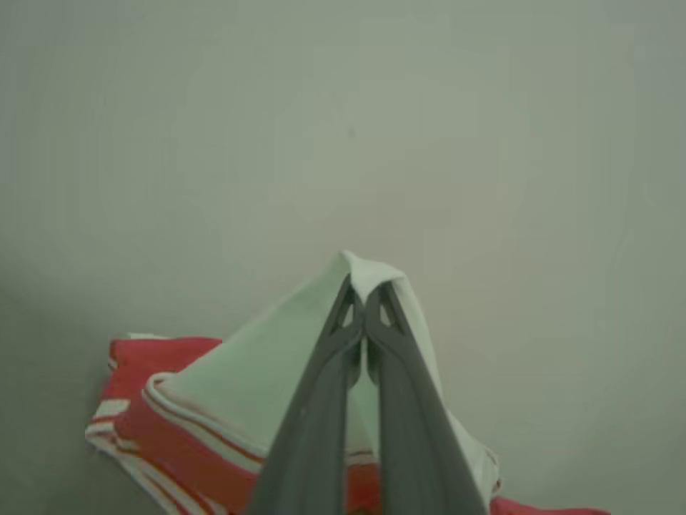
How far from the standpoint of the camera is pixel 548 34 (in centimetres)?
41.3

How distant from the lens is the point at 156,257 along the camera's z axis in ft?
1.235

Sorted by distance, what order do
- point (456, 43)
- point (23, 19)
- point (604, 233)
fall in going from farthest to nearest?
point (604, 233) > point (456, 43) > point (23, 19)

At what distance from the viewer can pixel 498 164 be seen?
431 mm

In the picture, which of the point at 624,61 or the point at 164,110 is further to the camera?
the point at 624,61

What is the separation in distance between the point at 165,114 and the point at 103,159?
7.5cm

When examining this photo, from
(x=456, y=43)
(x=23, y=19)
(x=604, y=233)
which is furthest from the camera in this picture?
(x=604, y=233)

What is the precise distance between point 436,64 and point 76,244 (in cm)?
43.2

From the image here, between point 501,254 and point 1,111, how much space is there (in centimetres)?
56.6

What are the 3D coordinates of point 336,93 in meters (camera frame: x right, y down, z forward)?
(-0.007, -0.175, 0.375)

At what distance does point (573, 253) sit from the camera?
1.594ft

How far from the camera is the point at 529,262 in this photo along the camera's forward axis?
1.556ft

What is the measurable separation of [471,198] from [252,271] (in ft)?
0.929

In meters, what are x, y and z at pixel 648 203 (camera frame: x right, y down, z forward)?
(0.464, -0.083, 0.490)

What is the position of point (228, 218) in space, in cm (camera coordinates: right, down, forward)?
(-12.4, -4.2, 38.1)

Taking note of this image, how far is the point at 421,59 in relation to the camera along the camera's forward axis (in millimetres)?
387

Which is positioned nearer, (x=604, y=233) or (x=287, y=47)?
(x=287, y=47)

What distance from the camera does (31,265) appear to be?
354mm

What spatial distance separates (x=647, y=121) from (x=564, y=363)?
15.05 inches

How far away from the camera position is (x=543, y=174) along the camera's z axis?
447 millimetres

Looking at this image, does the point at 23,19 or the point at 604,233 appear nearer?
the point at 23,19

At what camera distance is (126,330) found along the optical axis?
38.9 centimetres

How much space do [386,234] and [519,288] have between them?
8.72 inches
